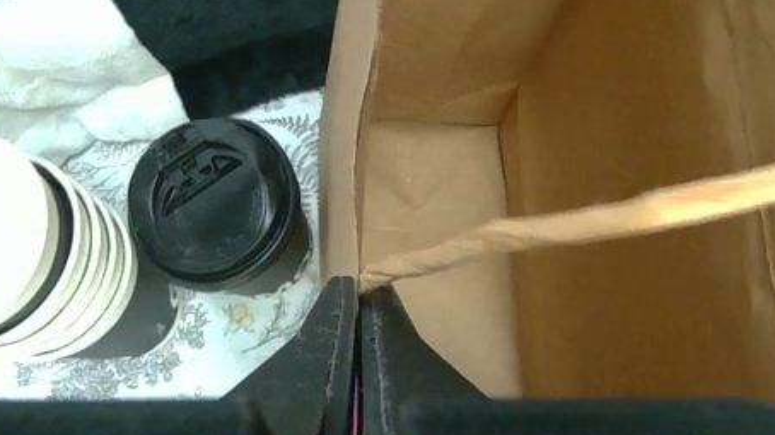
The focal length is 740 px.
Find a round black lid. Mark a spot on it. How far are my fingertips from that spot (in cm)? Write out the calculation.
Where the fingertips would meet: pixel (365, 284), depth ≈ 14.9 cm
Round black lid: pixel (214, 200), depth ≈ 36.0 cm
Forward = object depth - fingertip depth = 36.0 - 14.9 = 21.1 cm
Right of the fingertips ≈ -7.7 cm
Down from the fingertips ≈ -1.5 cm
Distance = sqrt(forward^2 + right^2 + down^2) = sqrt(21.1^2 + (-7.7)^2 + (-1.5)^2) = 22.5 cm
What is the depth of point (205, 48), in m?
0.47
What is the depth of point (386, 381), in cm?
8.9
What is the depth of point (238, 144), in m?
0.36
